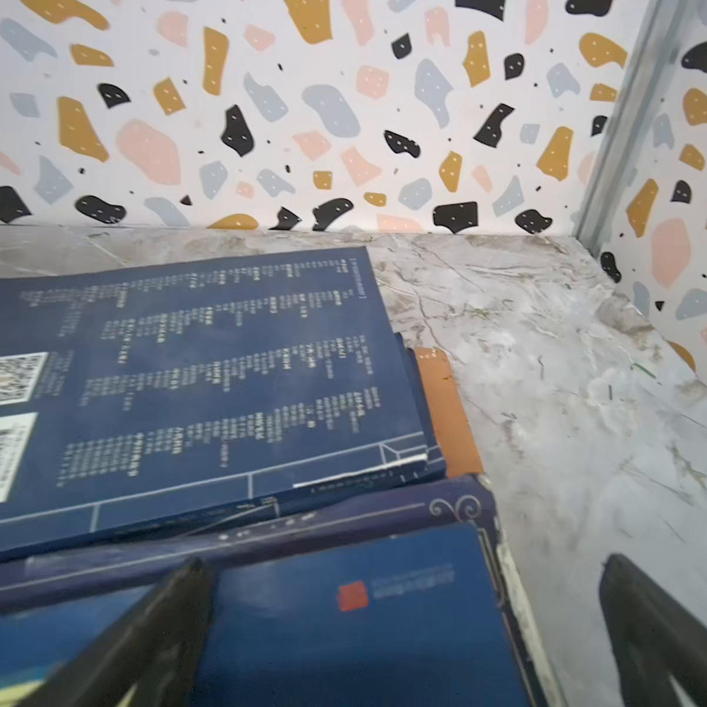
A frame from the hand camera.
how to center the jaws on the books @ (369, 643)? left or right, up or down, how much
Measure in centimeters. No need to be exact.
Left by 1 cm and down by 1 cm.
